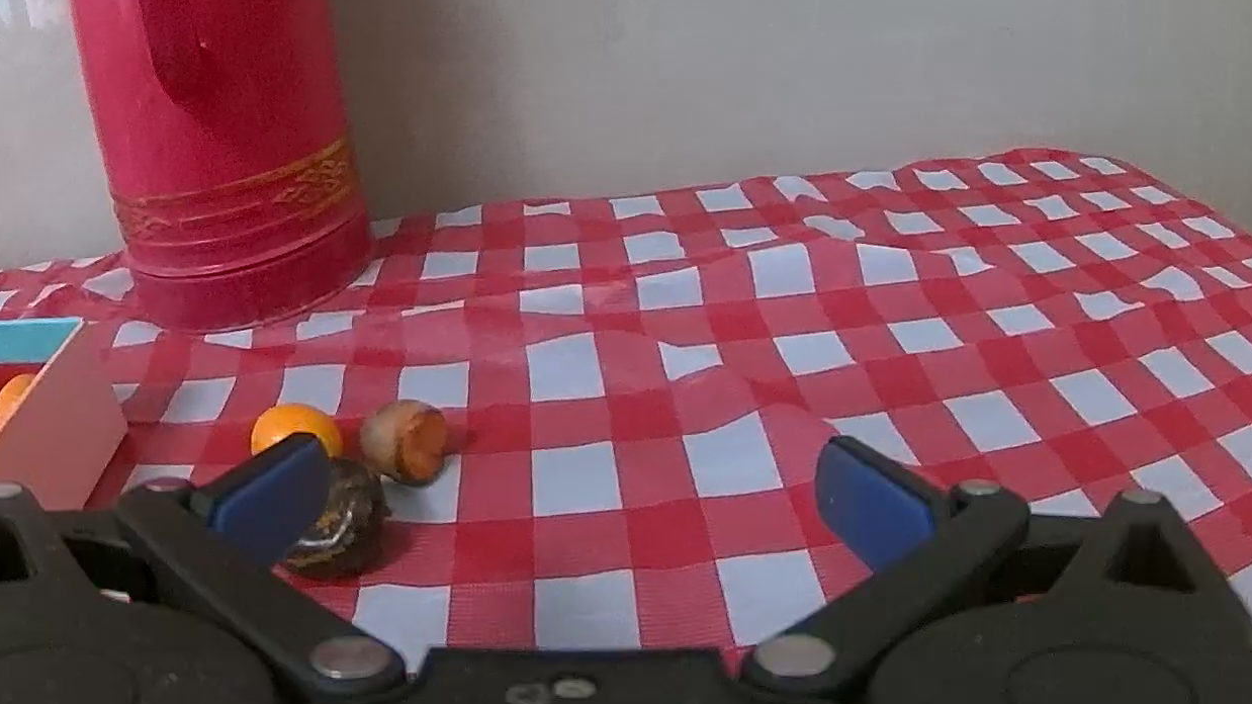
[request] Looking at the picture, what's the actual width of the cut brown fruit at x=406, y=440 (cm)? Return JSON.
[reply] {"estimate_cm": 3.2}
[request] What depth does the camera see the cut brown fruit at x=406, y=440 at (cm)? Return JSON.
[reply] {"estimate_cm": 24.9}
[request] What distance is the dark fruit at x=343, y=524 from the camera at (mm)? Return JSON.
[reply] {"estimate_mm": 214}
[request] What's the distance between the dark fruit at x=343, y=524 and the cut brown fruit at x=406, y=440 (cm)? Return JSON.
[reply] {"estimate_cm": 4.2}
